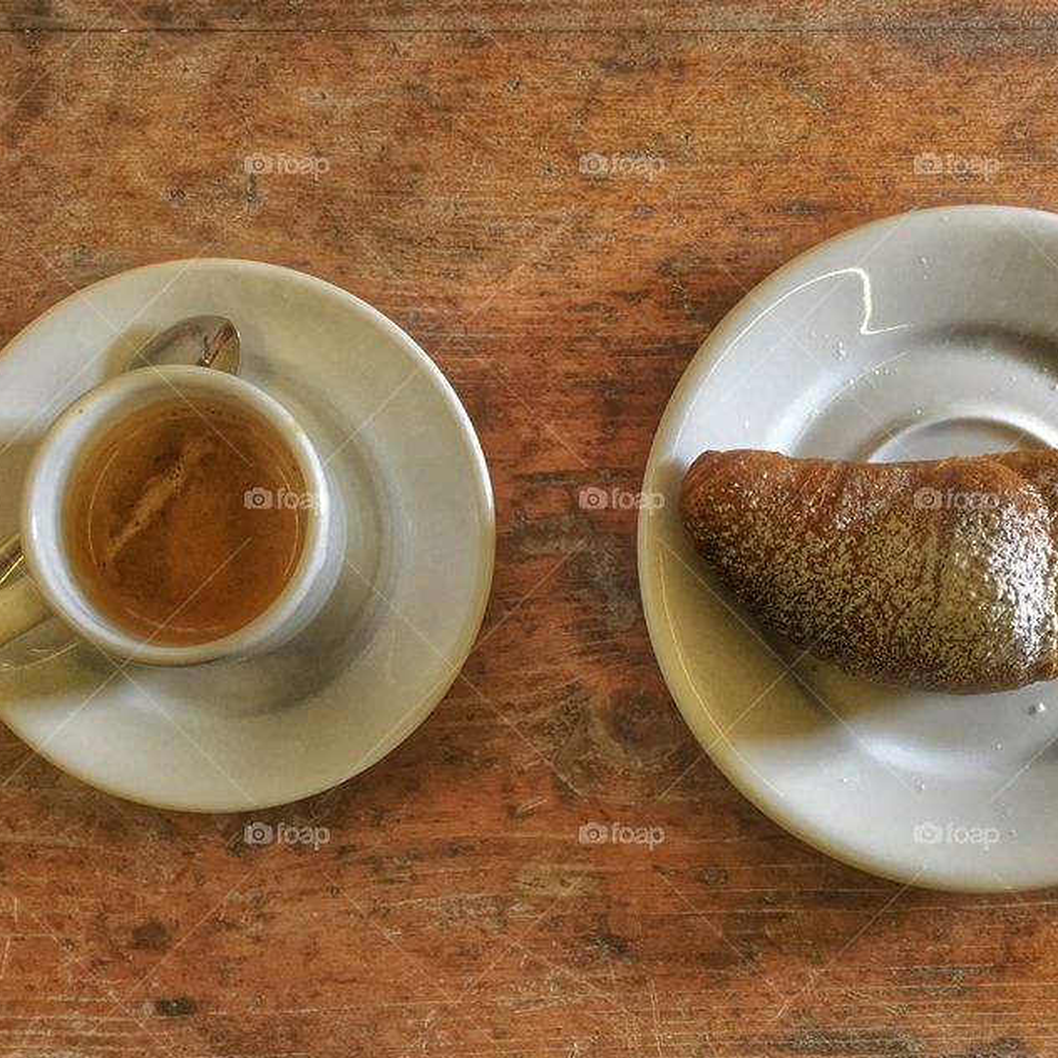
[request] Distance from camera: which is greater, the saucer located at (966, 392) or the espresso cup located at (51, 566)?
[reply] The saucer.
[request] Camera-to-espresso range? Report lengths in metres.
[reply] Roughly 0.338 metres.
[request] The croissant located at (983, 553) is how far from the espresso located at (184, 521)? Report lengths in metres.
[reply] Roughly 0.166 metres.
